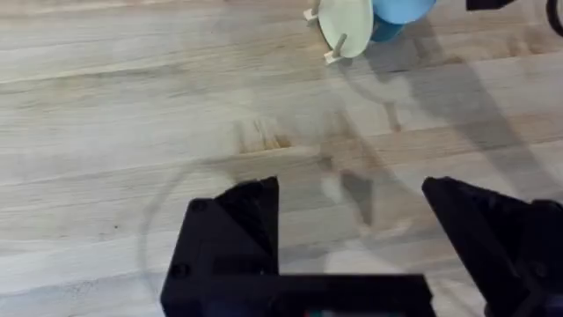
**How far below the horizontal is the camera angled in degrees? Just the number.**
83

